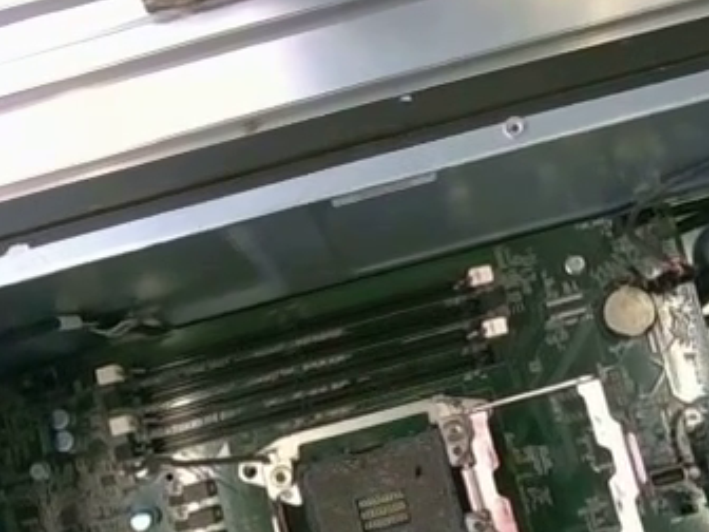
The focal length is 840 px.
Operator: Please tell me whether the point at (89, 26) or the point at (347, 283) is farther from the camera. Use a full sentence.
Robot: In terms of distance to the camera, between the point at (89, 26) and the point at (347, 283) the larger belongs to the point at (89, 26).
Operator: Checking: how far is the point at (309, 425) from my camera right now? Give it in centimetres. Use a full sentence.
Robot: The camera is separated from the point at (309, 425) by 32.7cm.
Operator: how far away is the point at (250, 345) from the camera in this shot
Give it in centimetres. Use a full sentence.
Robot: The depth of the point at (250, 345) is 33.4cm.
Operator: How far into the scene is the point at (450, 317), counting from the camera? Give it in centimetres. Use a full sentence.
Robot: From the lens, the point at (450, 317) is about 32.9cm away.
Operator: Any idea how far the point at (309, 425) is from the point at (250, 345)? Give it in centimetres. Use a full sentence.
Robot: The distance from the point at (309, 425) to the point at (250, 345) is 4.0cm.
